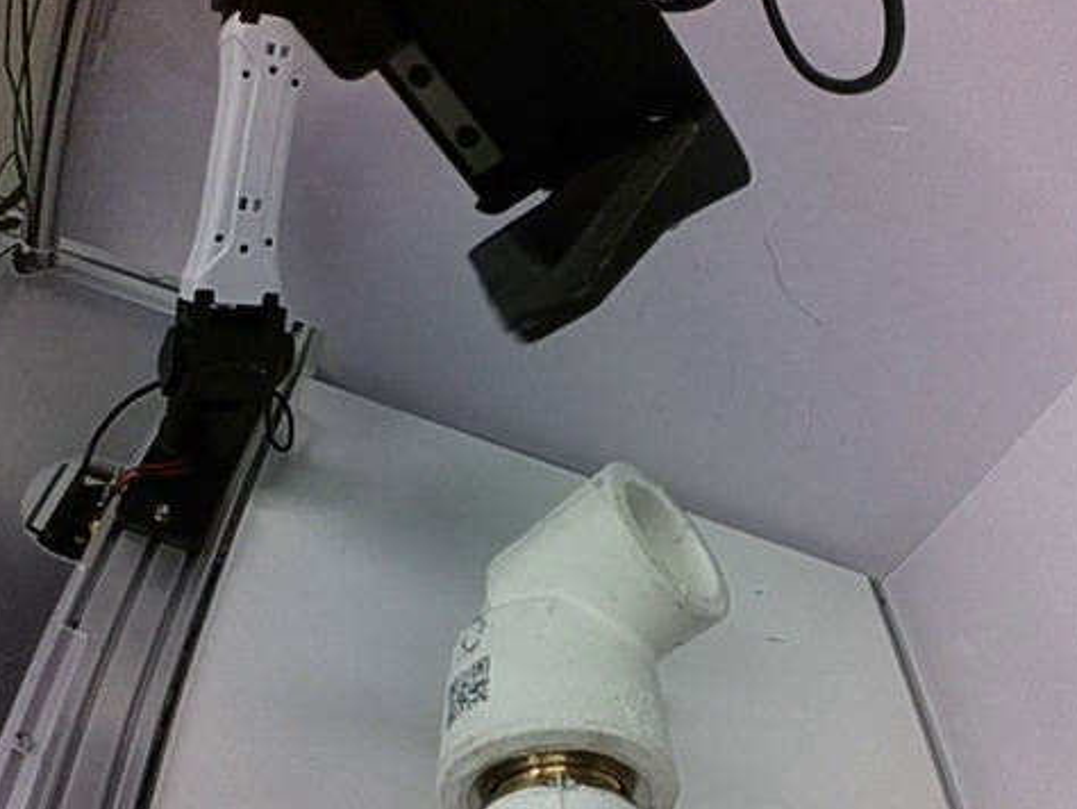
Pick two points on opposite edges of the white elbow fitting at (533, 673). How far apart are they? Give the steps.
Actual span ≈ 3.5 cm
Endpoints: (454, 652), (665, 708)
Span in pixels = √((665 − 454)² + (708 − 652)²) = 218 px
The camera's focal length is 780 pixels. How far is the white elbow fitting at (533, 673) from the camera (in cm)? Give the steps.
Depth = focal length × actual span ÷ span in pixels = 780 × 3.5 ÷ 218 = 12.5 cm
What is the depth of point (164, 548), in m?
0.50
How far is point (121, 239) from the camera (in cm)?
62.5
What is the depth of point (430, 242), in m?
0.66
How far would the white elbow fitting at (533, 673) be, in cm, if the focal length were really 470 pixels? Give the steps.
Depth = focal length × actual span ÷ span in pixels = 470 × 3.5 ÷ 218 = 7.5 cm
